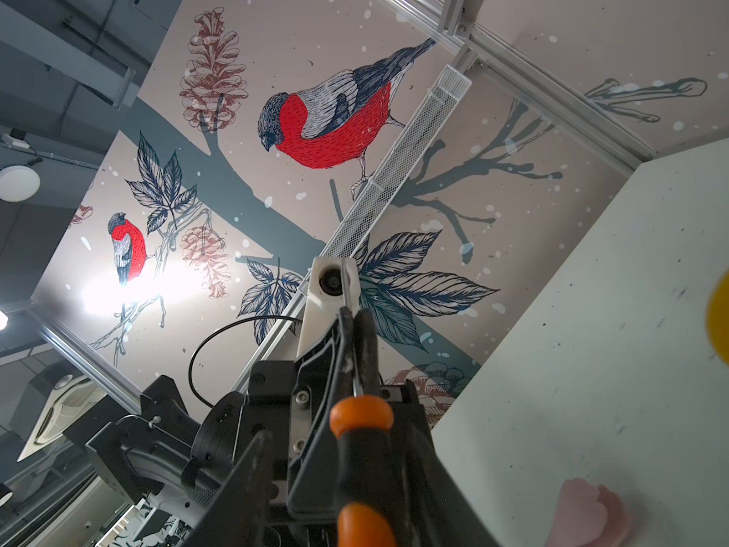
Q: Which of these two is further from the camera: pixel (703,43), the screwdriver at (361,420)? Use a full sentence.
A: In this photo, of pixel (703,43) and the screwdriver at (361,420), the more distant one is pixel (703,43).
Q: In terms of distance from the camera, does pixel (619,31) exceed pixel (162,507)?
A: Yes
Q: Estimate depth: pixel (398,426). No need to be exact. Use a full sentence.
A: The depth of pixel (398,426) is 168 millimeters.
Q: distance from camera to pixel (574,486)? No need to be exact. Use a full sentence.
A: The camera is separated from pixel (574,486) by 281 millimeters.
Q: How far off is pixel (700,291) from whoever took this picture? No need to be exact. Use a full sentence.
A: In camera coordinates, pixel (700,291) has a depth of 339 millimeters.
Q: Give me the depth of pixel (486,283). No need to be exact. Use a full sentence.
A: In this image, the depth of pixel (486,283) is roughly 659 millimeters.
